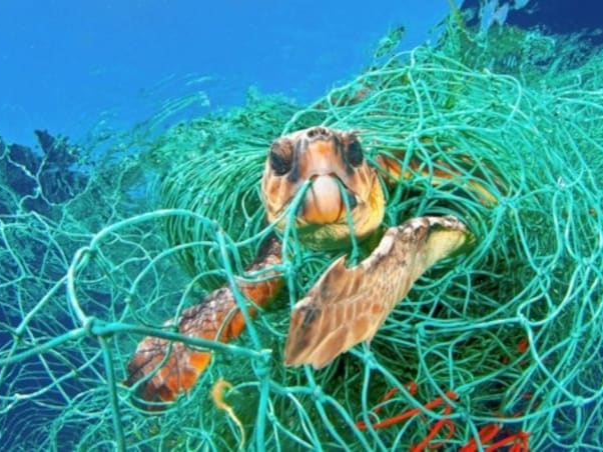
**What's the camera depth reading for the sea turtle?**
100 cm

